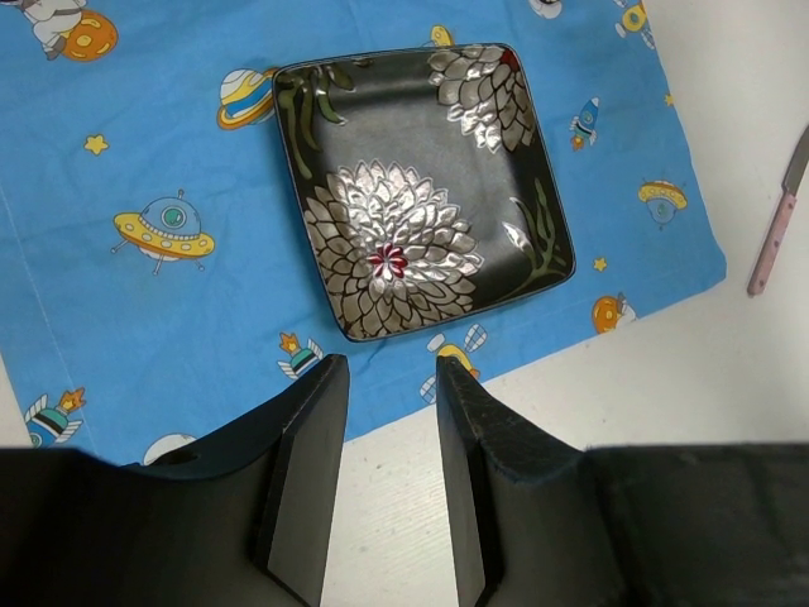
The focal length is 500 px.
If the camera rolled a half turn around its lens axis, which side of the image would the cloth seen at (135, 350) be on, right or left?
Right.
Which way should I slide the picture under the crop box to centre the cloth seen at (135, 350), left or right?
Right.
